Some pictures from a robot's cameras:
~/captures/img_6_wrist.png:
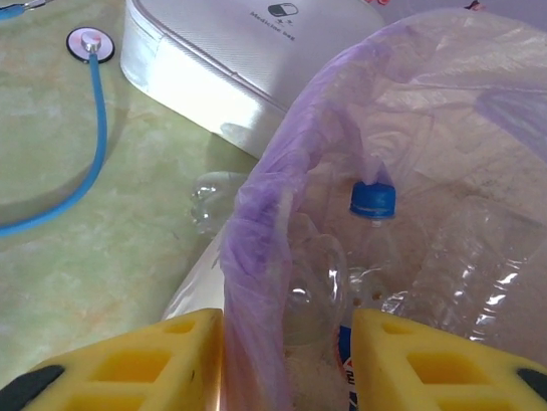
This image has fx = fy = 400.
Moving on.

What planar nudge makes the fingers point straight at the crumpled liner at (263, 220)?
0.005 metres left / 0.025 metres up

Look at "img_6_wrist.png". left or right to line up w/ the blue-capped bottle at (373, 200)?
Right

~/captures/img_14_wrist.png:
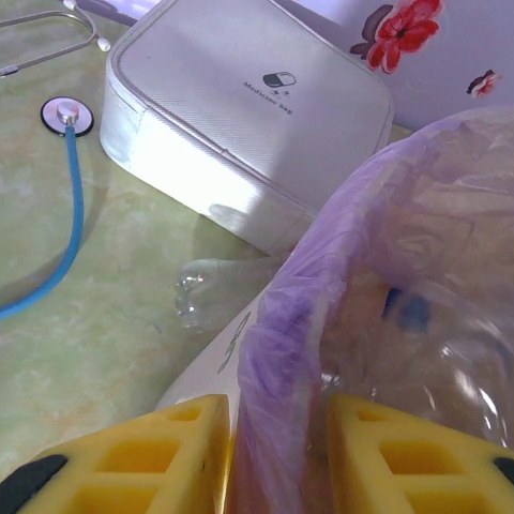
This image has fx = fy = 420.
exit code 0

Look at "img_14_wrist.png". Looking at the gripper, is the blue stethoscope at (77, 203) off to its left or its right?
Left

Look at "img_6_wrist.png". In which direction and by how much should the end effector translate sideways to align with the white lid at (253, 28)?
0.038 metres left

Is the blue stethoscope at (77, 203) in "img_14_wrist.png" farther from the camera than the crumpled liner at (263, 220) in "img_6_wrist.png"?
Yes

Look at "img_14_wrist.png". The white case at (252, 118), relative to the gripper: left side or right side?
Left

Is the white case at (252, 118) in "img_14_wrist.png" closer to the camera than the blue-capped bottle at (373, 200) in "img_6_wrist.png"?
No

